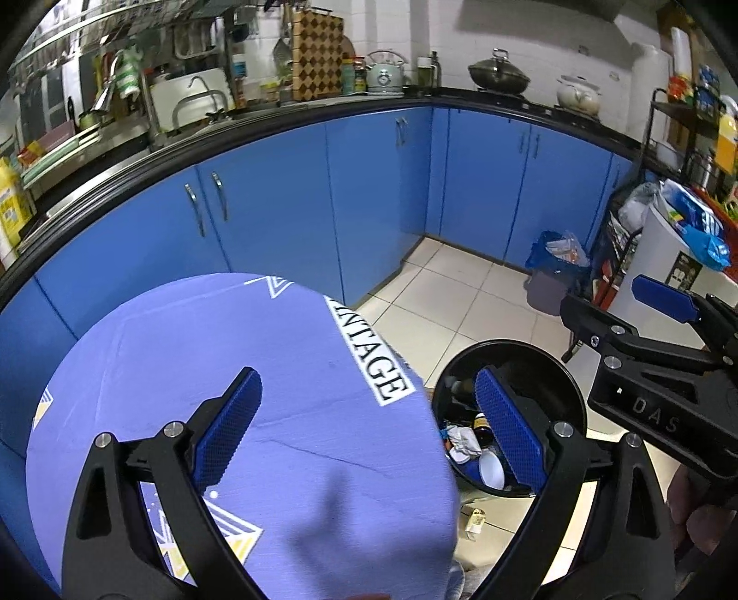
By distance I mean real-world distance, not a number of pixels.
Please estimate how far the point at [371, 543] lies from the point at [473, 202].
1.38 meters
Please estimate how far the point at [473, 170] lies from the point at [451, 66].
0.82 meters
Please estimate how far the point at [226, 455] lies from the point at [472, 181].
1.38 meters
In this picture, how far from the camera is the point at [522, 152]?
0.97 meters
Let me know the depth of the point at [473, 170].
1.16 meters
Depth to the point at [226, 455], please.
0.07 meters
